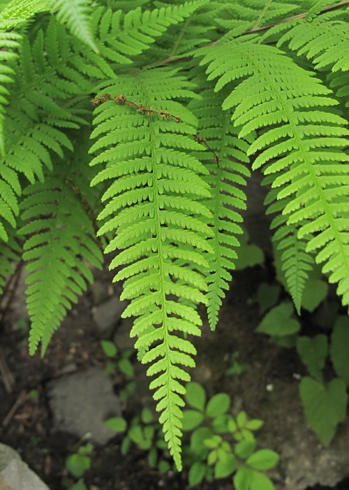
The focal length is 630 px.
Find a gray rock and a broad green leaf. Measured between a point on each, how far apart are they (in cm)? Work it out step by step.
Gray rock: at (84, 404), depth ≈ 59.4 cm
Broad green leaf: at (313, 353), depth ≈ 56.3 cm
Gap in the image plane ≈ 21.6 cm
Depth gap = 59.4 - 56.3 = 3.1 cm
Distance = sqrt(gap in the image plane^2 + depth gap^2) = sqrt(21.6^2 + 3.1^2) = 21.8 cm
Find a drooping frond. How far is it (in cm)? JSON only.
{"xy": [155, 225], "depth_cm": 34.7}
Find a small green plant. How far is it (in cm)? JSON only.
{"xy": [204, 441], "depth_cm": 54.4}
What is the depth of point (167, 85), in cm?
37.9
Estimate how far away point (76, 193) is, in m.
0.413
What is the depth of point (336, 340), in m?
0.556
